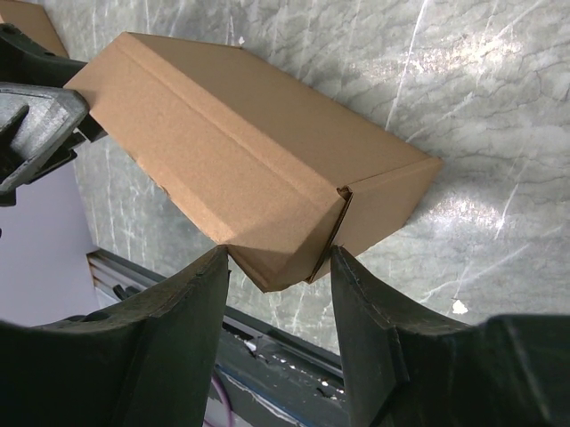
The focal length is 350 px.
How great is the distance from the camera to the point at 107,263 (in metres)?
0.641

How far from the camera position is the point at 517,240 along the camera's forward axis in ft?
0.581

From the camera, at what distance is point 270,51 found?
256 mm

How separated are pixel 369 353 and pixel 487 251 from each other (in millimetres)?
146

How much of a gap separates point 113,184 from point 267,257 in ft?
1.553

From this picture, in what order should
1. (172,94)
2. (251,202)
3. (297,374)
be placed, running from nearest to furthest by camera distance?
1. (251,202)
2. (172,94)
3. (297,374)

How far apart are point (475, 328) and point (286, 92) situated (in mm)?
194

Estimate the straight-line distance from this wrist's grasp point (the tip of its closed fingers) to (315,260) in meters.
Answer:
0.016

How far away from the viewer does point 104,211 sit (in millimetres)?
585

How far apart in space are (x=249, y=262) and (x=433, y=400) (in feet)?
0.321

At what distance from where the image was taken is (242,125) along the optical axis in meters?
0.156

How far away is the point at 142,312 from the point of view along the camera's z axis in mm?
78

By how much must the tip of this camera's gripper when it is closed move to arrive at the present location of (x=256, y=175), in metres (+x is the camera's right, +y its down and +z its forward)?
(-0.009, -0.033, -0.004)

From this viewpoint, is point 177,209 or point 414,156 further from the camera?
point 177,209

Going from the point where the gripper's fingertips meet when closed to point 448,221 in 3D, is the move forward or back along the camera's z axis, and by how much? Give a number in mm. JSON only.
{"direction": "forward", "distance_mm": 49}

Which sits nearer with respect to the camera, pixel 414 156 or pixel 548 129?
pixel 548 129

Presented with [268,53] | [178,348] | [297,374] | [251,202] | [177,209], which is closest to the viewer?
[178,348]

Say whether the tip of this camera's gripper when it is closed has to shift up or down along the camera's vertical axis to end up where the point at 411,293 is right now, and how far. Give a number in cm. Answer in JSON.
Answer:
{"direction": "down", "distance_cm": 3.4}

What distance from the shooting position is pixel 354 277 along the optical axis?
105mm

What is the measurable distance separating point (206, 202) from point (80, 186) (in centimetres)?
60.2

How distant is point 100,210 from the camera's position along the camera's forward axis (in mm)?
598

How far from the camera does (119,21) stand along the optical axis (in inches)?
15.41

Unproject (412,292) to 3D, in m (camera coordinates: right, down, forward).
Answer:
(0.078, 0.052, 0.226)

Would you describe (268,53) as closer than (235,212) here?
No

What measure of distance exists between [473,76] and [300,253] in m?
0.125

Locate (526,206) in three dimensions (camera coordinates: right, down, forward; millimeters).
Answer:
(116, -2, 171)

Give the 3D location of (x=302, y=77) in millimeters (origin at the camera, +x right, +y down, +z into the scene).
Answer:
(7, -93, 242)
